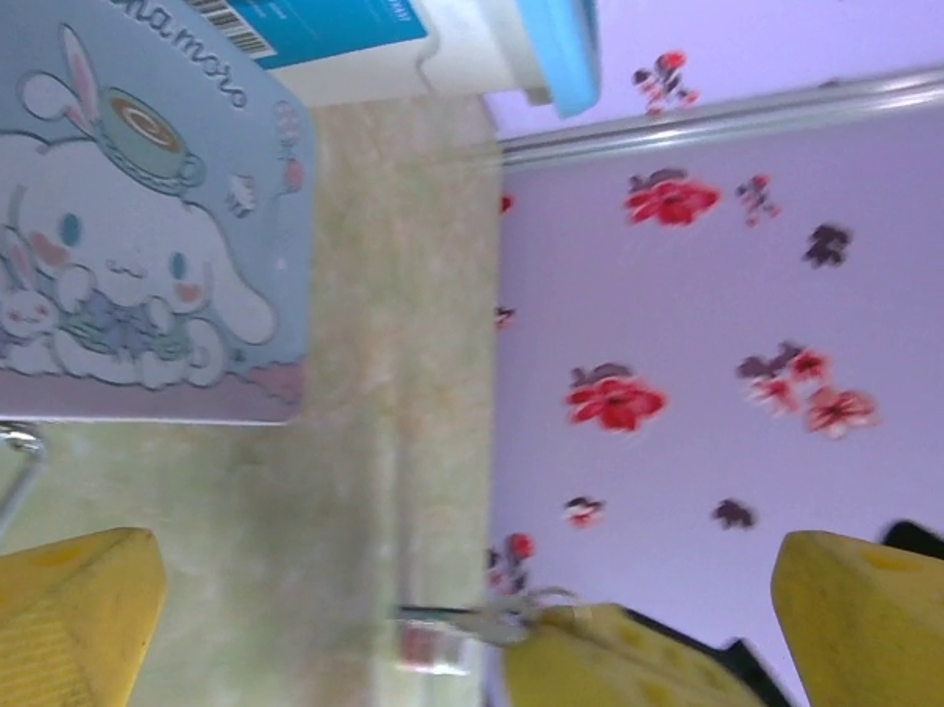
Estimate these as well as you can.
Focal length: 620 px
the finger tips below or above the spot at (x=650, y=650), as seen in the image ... above
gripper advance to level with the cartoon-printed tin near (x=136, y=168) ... 10 cm
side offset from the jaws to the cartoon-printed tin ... 9 cm left
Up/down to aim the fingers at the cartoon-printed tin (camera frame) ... up
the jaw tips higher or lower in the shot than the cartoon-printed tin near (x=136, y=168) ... lower
